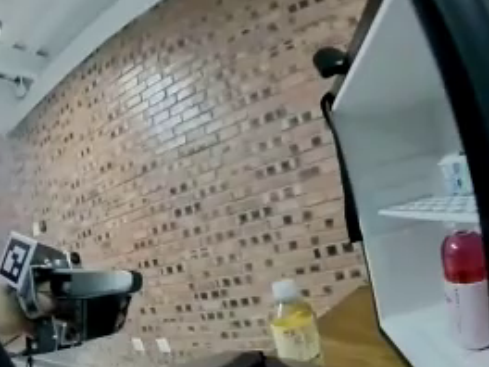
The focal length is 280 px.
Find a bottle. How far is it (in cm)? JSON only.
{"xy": [293, 319], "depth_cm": 36.2}
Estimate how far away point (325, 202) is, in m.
1.256
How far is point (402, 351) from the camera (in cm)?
39.1
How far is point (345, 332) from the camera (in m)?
0.618
